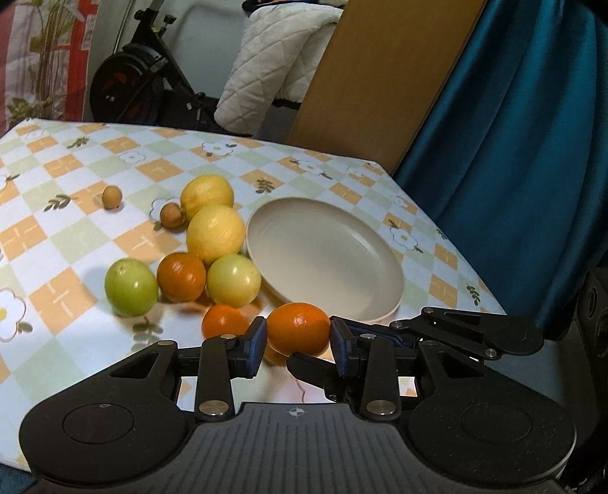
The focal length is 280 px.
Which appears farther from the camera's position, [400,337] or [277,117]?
[277,117]

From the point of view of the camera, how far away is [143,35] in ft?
2.594

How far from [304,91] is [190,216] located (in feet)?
2.383

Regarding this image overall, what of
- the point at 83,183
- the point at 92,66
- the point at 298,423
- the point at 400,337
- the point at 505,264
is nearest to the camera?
the point at 298,423

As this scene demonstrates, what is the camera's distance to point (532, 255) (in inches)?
16.53

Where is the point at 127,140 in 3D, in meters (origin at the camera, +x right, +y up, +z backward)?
(-0.288, 0.198, -0.388)

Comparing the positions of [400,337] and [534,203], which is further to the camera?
[534,203]

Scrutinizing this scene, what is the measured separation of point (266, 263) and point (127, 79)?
121.8cm

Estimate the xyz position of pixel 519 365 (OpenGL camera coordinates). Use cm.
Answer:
(12.3, -5.9, -11.3)

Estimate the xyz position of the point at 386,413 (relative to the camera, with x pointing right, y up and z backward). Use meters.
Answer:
(0.021, -0.037, -0.058)

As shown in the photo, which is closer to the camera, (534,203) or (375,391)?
(375,391)

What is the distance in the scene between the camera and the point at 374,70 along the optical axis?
580 millimetres

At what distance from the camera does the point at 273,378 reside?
0.218 m

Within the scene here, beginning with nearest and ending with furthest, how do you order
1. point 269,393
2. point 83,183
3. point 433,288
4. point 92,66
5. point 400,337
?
point 400,337
point 269,393
point 83,183
point 433,288
point 92,66

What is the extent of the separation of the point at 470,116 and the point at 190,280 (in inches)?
28.41

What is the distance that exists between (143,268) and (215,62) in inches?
52.94

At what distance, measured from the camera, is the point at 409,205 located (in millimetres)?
581

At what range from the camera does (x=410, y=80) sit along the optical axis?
1.893ft

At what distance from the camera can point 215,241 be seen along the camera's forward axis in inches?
9.80

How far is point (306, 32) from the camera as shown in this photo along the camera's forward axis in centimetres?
64.4

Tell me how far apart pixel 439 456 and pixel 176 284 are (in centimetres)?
21.4

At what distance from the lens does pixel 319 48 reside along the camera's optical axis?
0.710 meters

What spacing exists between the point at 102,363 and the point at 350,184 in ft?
1.645
